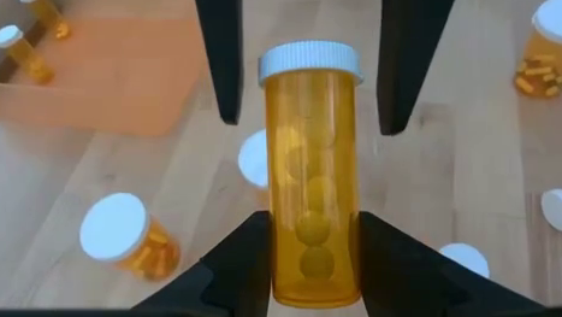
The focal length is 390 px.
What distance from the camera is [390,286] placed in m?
0.080

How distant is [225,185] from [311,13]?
21.7 cm

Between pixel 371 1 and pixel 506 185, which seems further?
pixel 371 1

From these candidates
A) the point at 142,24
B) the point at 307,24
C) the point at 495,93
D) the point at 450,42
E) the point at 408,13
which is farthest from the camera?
the point at 142,24

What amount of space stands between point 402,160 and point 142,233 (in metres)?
0.198

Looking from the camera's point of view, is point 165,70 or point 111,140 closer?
point 111,140

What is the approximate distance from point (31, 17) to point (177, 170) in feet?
1.010

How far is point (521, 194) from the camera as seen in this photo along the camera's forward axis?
0.275 metres

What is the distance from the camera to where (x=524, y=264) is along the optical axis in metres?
0.250

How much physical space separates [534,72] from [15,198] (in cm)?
46.2

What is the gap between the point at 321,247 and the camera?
3.50 inches

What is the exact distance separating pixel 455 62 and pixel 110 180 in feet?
1.075

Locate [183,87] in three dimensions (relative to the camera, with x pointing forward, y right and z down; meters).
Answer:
(0.373, -0.093, -0.068)

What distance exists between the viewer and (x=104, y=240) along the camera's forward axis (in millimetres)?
239

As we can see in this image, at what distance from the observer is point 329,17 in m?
0.412

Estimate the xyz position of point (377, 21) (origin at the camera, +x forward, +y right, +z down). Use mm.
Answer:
(398, 98, -140)

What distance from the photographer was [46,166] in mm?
368

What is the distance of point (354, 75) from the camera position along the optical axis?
0.314 feet

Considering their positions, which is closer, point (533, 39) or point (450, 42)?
point (533, 39)

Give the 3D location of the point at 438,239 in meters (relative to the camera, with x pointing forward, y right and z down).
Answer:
(0.269, 0.109, 0.056)

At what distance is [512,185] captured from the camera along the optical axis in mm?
281

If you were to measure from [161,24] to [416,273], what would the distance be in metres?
0.456

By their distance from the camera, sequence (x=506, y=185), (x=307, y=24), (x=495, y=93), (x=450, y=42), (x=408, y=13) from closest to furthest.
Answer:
(x=408, y=13)
(x=506, y=185)
(x=495, y=93)
(x=450, y=42)
(x=307, y=24)
